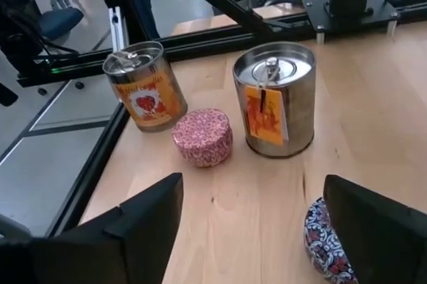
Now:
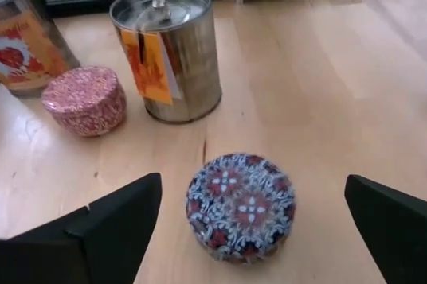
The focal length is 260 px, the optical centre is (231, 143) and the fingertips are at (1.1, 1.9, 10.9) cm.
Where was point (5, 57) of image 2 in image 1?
[143, 103]
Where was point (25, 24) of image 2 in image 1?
[160, 78]
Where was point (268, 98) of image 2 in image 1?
[359, 136]
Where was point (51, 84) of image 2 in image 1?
[178, 124]
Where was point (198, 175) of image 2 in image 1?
[313, 208]
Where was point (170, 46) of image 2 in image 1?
[284, 99]
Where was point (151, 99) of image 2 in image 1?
[259, 138]
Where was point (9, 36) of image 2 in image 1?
[149, 87]
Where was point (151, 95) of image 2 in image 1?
[262, 136]
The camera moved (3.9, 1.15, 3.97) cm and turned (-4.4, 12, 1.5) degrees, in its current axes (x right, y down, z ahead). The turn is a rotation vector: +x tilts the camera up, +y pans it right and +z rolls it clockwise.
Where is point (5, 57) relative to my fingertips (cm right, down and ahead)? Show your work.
Match in image 1: (143, 103)
Lens distortion: small
Without the rotation = (143, 103) rotated by (4.4, -12, -1.5) degrees = (73, 80)
Disparity in x = 73 − 5 = 68 px
Pixels from centre = 73 − 231 = -158 px
Depth = (focal length × move right − pixels from centre × move ahead) / disparity = (260 × 3.9 − (-158) × 3.97) / 68 = (1014 − (-627.26)) / 68 = 1641.26 / 68 = 24.1 cm
Right of the camera ≈ -21.3 cm
Down from the camera ≈ -8.1 cm
Offset = (right, down, depth) − fingertips = (-21.3, -8.1, 24.1) − (1.1, 1.9, 10.9) = (-22.4, -10.0, 13.2) cm
Would the fingertips close on that exact spot? no
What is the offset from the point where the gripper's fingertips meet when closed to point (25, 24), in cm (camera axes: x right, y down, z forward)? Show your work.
Match in image 1: (160, 78)
Lens distortion: small
Without the rotation = (160, 78) rotated by (4.4, -12, -1.5) degrees = (92, 52)
Disparity in x = 92 − 25 = 67 px
Pixels from centre = 92 − 231 = -139 px
Depth = (focal length × move right − pixels from centre × move ahead) / disparity = (260 × 3.9 − (-139) × 3.97) / 67 = (1014 − (-551.83)) / 67 = 1565.83 / 67 = 23.4 cm
Right of the camera ≈ -18.8 cm
Down from the camera ≈ -10.9 cm
Offset = (right, down, depth) − fingertips = (-18.8, -10.9, 23.4) − (1.1, 1.9, 10.9) = (-19.9, -12.8, 12.5) cm
Would the fingertips close on that exact spot? no
